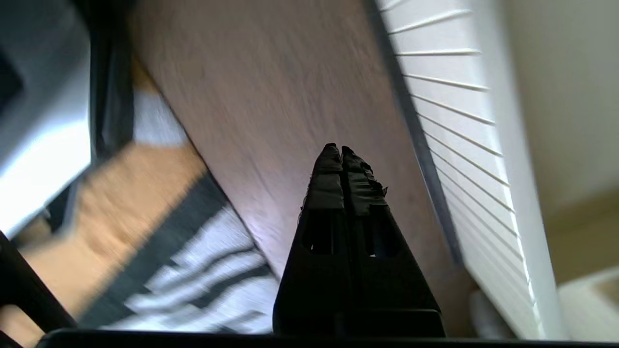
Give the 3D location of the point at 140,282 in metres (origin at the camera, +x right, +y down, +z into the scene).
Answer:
(-0.391, 0.244, 0.712)

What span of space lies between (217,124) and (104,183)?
10.65 inches

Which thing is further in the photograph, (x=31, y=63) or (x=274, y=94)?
(x=274, y=94)

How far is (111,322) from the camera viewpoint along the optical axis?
0.749m

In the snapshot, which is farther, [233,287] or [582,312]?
[233,287]

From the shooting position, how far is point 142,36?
0.545 meters

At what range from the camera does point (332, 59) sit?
56.1cm

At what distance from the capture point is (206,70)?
1.857ft

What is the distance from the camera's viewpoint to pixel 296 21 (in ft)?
1.766

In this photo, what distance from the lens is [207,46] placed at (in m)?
0.551

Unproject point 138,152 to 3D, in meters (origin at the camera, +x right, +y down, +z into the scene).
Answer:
(-0.341, -0.045, 0.614)

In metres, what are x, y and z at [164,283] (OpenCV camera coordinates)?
(-0.338, 0.248, 0.714)

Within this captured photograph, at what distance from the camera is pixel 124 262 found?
2.276 ft

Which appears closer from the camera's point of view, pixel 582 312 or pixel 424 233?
pixel 582 312

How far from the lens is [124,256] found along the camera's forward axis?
68.9 centimetres

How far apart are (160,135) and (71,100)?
26.3cm

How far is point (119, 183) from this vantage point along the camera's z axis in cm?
63.5

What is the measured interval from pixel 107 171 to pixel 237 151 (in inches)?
10.54

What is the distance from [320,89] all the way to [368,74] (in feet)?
0.299

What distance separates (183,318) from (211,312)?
0.224 feet

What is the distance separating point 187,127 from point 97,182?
0.226 metres
